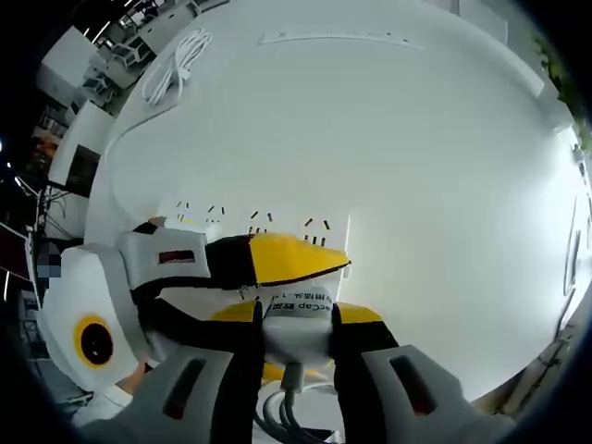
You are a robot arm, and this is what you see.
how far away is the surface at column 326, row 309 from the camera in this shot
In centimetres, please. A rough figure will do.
9 centimetres
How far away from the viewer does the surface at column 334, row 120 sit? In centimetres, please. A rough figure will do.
19 centimetres
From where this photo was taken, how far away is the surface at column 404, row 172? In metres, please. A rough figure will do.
0.17 metres
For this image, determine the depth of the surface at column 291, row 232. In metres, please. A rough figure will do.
0.15 metres
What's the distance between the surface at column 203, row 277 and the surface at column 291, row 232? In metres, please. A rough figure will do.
0.08 metres
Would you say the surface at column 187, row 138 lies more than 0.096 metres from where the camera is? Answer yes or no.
yes
